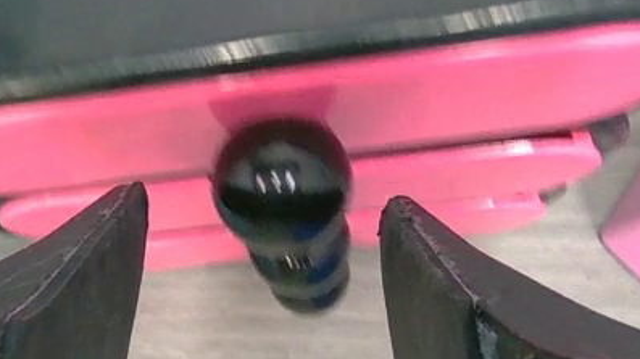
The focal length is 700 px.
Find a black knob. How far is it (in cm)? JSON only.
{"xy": [279, 176], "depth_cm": 14.1}
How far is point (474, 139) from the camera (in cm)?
17.6
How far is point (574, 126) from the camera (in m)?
0.179
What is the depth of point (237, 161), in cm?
14.3
